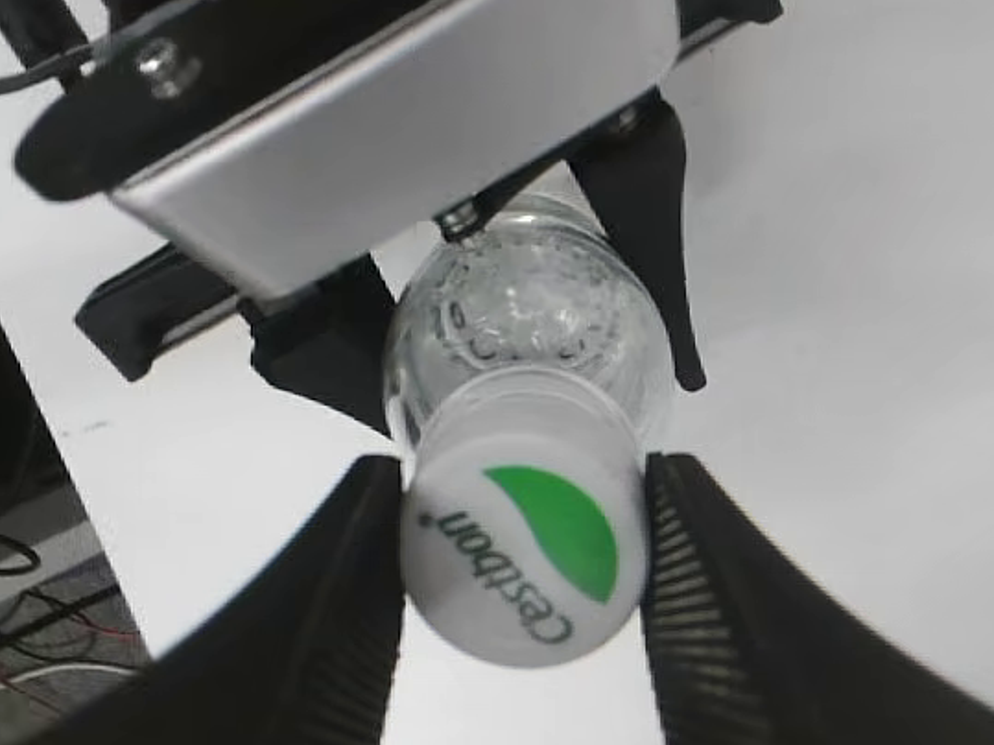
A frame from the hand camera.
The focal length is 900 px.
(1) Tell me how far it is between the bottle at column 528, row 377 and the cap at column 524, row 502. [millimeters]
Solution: 23 mm
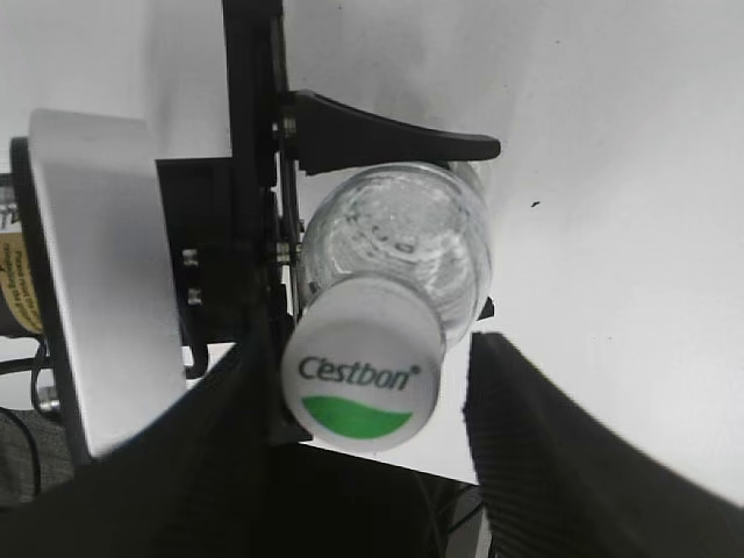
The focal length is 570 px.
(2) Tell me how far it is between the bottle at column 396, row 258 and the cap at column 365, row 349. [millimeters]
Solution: 56 mm
